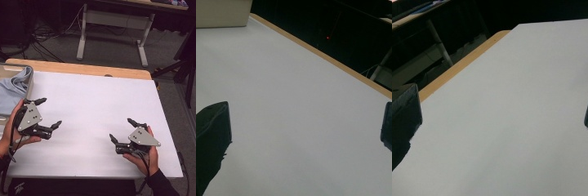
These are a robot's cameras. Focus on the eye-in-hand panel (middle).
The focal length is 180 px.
Operator: For this image, determine the depth of the spot at pixel (216, 188). Answer in meters. No need to be exact.
Robot: 0.15
Operator: Is the spot at pixel (388, 120) more than 0.2 m from where the picture was taken?
Robot: No.
Operator: Which is nearest the camera out of the spot at pixel (225, 180) and the spot at pixel (305, 14)?
Robot: spot at pixel (225, 180)
Operator: Distance of the spot at pixel (201, 102) from the lens? Answer in meters. No need to be exact.
Robot: 0.22
Operator: whats closer to the camera the spot at pixel (232, 165) or the spot at pixel (256, 90)
Robot: spot at pixel (232, 165)
Operator: What's the spatial distance between the spot at pixel (216, 188) and the spot at pixel (388, 120)? Answer in meters. No need to be exact.
Robot: 0.15
